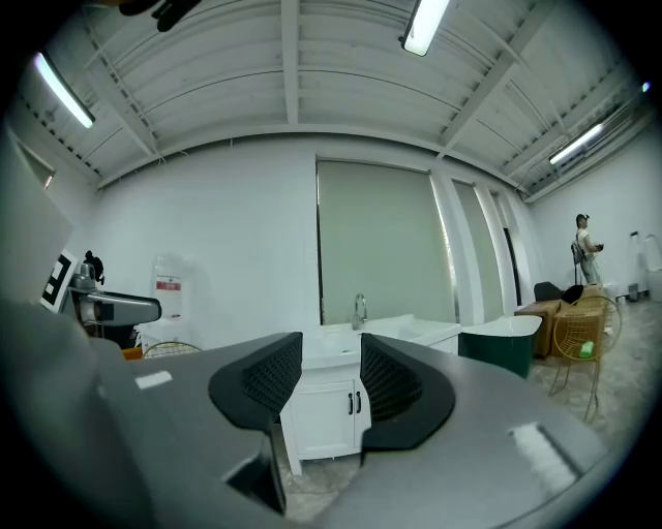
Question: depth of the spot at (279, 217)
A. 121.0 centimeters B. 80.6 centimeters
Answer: A. 121.0 centimeters

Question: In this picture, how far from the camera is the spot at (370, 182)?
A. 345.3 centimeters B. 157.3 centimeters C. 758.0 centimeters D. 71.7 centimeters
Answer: B. 157.3 centimeters

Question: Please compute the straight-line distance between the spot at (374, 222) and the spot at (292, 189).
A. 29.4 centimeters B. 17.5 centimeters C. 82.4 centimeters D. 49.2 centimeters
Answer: C. 82.4 centimeters

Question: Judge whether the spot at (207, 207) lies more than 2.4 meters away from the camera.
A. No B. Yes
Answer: A. No

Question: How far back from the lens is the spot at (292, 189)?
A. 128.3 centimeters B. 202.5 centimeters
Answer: A. 128.3 centimeters

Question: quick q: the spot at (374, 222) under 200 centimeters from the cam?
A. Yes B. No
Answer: A. Yes

